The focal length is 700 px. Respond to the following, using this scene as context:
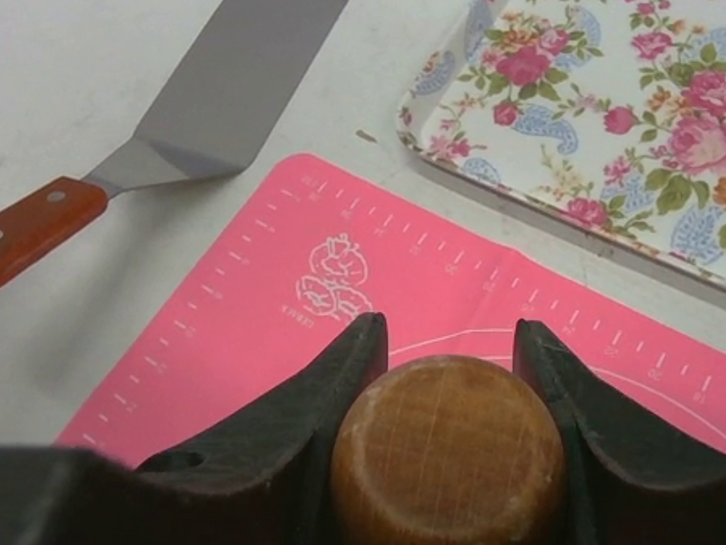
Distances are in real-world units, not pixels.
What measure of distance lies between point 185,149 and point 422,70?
12.7 centimetres

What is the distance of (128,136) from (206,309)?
11.5 cm

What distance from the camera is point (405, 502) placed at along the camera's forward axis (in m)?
0.079

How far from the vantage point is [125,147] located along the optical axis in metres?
0.367

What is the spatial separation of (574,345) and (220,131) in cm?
20.7

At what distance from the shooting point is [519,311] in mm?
290

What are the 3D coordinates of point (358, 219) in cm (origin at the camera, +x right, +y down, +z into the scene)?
(-0.1, -2.5, 32.8)

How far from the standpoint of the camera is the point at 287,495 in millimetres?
73

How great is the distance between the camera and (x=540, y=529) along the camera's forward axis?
0.256 feet

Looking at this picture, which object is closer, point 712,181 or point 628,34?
point 712,181

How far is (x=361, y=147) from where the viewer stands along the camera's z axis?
34.4 cm

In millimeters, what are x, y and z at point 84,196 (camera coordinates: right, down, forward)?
(-112, -31, 305)

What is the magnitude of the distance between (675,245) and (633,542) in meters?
0.256

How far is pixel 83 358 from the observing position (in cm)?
32.9

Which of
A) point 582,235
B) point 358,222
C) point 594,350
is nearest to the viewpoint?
point 594,350

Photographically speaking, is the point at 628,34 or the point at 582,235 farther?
the point at 628,34

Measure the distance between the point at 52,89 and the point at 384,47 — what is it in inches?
7.27

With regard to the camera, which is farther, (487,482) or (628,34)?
(628,34)

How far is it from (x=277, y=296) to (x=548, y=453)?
0.809 ft

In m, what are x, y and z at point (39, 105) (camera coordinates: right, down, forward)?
(-0.173, -0.091, 0.404)

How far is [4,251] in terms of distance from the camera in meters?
0.276

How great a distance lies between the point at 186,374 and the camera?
31.3 cm

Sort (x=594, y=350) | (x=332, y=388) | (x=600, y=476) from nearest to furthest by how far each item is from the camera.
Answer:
(x=600, y=476)
(x=332, y=388)
(x=594, y=350)
